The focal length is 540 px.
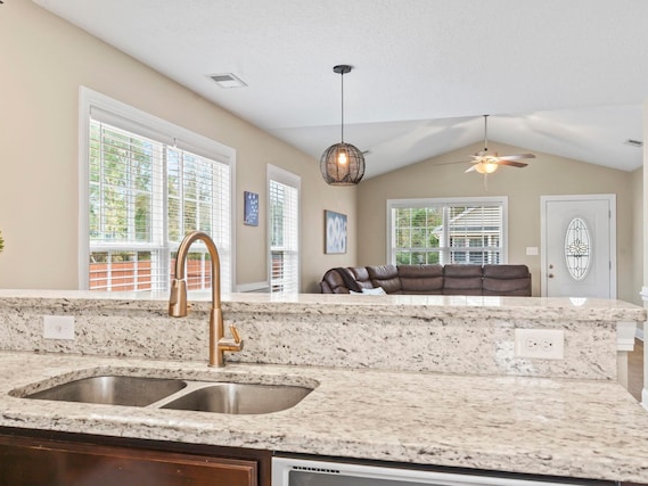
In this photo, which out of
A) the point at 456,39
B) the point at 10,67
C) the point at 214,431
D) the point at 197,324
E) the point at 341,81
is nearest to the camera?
the point at 214,431

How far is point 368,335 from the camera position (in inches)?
58.7

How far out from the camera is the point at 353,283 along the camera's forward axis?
20.5ft

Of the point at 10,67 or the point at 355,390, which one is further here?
the point at 10,67

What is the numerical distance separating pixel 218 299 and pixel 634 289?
7603mm

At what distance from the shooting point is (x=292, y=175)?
5940mm

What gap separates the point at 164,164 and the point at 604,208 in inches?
264

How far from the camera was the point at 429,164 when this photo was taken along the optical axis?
859 centimetres

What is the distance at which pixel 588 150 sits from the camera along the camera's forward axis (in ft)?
23.5

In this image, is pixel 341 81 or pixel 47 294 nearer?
pixel 47 294

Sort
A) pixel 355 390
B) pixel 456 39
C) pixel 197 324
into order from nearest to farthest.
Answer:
1. pixel 355 390
2. pixel 197 324
3. pixel 456 39

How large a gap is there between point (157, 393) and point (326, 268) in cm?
570

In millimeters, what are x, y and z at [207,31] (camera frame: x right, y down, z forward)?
(-613, -1119, 2840)

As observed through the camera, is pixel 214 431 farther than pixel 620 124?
No

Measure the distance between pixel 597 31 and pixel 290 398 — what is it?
8.30 feet

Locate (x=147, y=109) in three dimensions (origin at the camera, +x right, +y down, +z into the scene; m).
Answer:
(-1.12, -0.84, 3.41)

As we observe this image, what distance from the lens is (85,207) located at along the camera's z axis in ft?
9.48

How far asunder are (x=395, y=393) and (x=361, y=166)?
9.58 ft

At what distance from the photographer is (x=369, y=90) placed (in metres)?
3.90

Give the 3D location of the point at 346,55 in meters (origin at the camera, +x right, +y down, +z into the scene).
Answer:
(0.14, -1.11, 3.17)

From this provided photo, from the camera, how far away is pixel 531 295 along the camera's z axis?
7.64 metres

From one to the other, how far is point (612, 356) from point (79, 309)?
1.55 m

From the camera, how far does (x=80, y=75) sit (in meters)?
2.87
